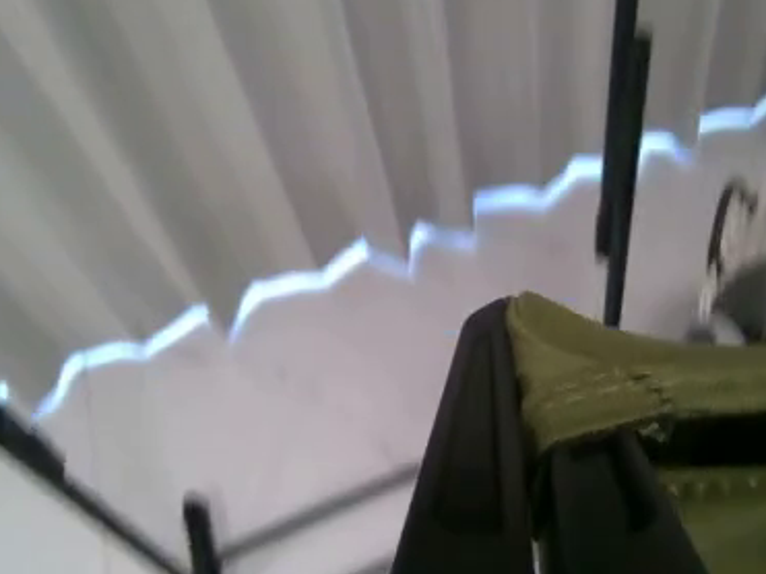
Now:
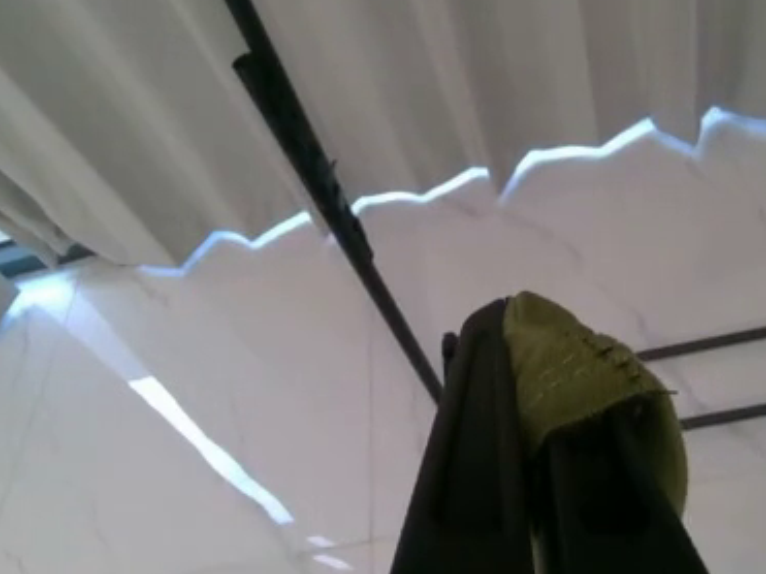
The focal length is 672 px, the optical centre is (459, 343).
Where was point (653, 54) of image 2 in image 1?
[352, 189]
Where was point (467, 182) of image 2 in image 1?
[190, 330]
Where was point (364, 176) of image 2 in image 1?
[70, 337]
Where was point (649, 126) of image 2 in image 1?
[363, 247]
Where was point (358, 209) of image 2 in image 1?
[67, 381]
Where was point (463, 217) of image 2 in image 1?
[190, 365]
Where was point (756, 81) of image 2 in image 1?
[447, 198]
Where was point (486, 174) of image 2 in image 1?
[207, 318]
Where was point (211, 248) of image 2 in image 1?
out of view
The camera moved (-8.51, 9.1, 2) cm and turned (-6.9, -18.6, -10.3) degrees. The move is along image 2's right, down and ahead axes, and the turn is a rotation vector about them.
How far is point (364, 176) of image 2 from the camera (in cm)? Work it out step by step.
Same point in image 1: (70, 337)
Lens distortion: small
Corrected for the turn = (70, 337) rotated by (6.9, 18.6, 10.3) degrees = (332, 217)
Shift in y = 217 - 176 = 41 px
Pixels from centre = 217 - 343 = -126 px
Depth = (focal length * move down - pixels from centre * move ahead) / shift = (672 * 9.1 - (-126) * 2) / 41 = (6115.2 - (-252)) / 41 = 6367.2 / 41 = 155.3 cm
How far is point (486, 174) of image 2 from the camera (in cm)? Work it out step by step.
Same point in image 1: (207, 318)
Lens distortion: small
Corrected for the turn = (207, 318) rotated by (6.9, 18.6, 10.3) degrees = (448, 216)
Shift in y = 216 - 174 = 42 px
Pixels from centre = 216 - 343 = -127 px
Depth = (focal length * move down - pixels from centre * move ahead) / shift = (672 * 9.1 - (-127) * 2) / 42 = (6115.2 - (-254)) / 42 = 6369.2 / 42 = 151.6 cm
